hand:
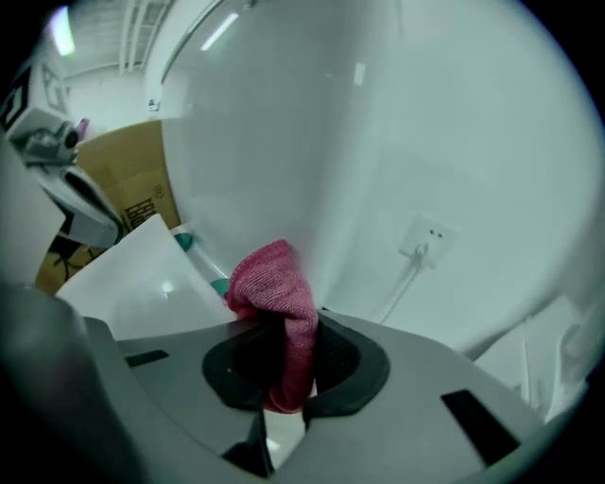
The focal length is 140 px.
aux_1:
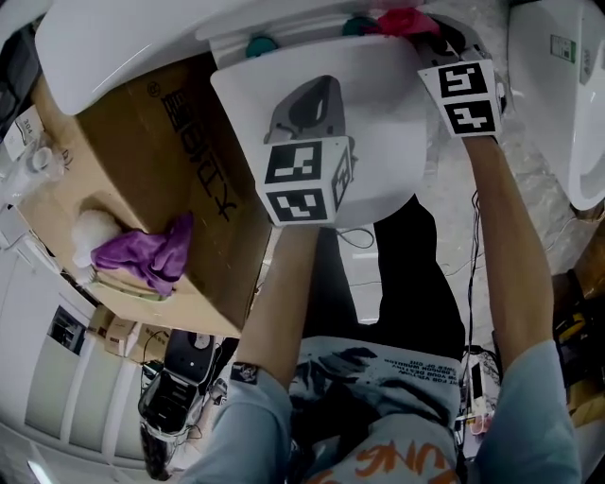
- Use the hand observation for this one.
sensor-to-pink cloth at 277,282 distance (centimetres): 9.6
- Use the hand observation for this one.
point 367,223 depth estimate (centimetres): 26.0
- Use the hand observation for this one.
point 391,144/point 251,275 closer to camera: point 251,275
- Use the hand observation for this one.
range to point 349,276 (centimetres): 33.6
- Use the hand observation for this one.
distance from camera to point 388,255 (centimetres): 26.3
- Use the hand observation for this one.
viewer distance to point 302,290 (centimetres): 9.5
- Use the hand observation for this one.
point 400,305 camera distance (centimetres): 28.7
